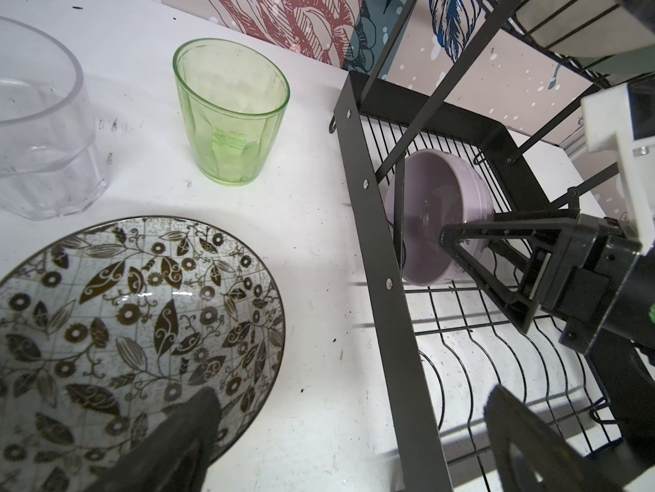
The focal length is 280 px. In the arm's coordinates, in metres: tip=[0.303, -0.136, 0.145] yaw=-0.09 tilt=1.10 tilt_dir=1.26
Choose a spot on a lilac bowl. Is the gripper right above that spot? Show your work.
Lilac bowl: pixel (446, 192)
Where the gripper would land: (273, 420)
Error right in the image ~ 0.118 m
Error up in the image ~ 0.168 m
Image right, in the arm's axes = (cos(yaw), sin(yaw)) = (cos(-0.09), sin(-0.09)) = (0.996, -0.090)
Image up, in the arm's axes = (-sin(yaw), cos(yaw)) = (0.090, 0.996)
Move = error right * image right + error up * image up = 0.118 * (0.996, -0.090) + 0.168 * (0.090, 0.996) = (0.133, 0.157) m
Goal = tip + move = (0.303, -0.136) + (0.133, 0.157) = (0.436, 0.021) m
Length of the move = sqrt(0.133**2 + 0.157**2) = 0.206 m
Lined up (within 0.02 m)? 0.206 >= 0.02, so no
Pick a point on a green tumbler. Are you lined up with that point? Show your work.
Green tumbler: pixel (233, 87)
Where the gripper would land: (273, 420)
Error right in the image ~ -0.084 m
Error up in the image ~ 0.244 m
Image right, in the arm's axes = (cos(yaw), sin(yaw)) = (cos(-0.09), sin(-0.09)) = (0.996, -0.090)
Image up, in the arm's axes = (-sin(yaw), cos(yaw)) = (0.090, 0.996)
Move = error right * image right + error up * image up = -0.084 * (0.996, -0.090) + 0.244 * (0.090, 0.996) = (-0.062, 0.251) m
Goal = tip + move = (0.303, -0.136) + (-0.062, 0.251) = (0.241, 0.115) m
Length of the move = sqrt((-0.062)**2 + 0.251**2) = 0.259 m
Lined up (within 0.02 m)? 0.259 >= 0.02, so no
